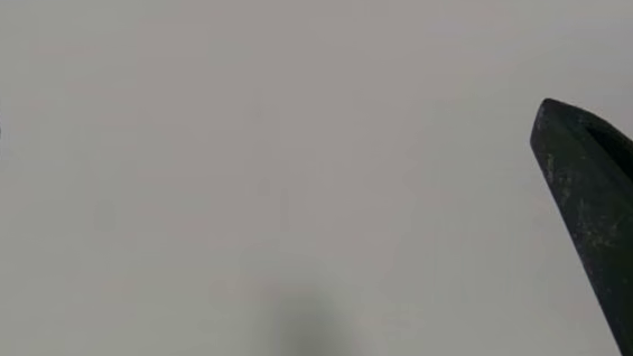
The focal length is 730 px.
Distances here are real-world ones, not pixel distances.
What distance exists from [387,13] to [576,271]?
12.4cm

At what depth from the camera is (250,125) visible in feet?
0.803

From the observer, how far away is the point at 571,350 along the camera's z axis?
0.193 metres

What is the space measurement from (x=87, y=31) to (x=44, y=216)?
0.309 feet

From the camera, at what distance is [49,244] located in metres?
0.211

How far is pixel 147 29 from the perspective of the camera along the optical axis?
0.919ft

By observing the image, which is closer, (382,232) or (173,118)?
(382,232)

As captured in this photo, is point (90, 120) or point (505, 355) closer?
point (505, 355)

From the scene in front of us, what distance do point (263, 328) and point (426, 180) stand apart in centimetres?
7.0

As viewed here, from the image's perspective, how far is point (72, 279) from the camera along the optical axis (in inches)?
8.03

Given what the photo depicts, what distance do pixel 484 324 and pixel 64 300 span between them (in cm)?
11.4

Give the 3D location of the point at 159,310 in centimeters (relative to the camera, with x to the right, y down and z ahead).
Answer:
(-4.4, 3.7, 19.8)

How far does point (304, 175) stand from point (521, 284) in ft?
0.230

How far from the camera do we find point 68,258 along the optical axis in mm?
209

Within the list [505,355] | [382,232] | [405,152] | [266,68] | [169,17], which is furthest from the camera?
[169,17]

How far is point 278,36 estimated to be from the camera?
0.277m

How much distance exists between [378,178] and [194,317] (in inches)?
2.85

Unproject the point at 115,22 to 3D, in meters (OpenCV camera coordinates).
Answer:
(-0.082, -0.063, 0.284)

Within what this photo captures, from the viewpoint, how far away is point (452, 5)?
0.946 feet

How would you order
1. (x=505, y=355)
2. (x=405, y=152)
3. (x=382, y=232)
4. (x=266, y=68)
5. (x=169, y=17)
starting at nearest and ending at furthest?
1. (x=505, y=355)
2. (x=382, y=232)
3. (x=405, y=152)
4. (x=266, y=68)
5. (x=169, y=17)

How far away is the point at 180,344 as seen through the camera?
0.627 feet

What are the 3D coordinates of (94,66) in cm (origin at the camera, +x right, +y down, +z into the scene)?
(-8.5, -4.3, 26.6)

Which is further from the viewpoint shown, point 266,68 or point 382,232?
point 266,68
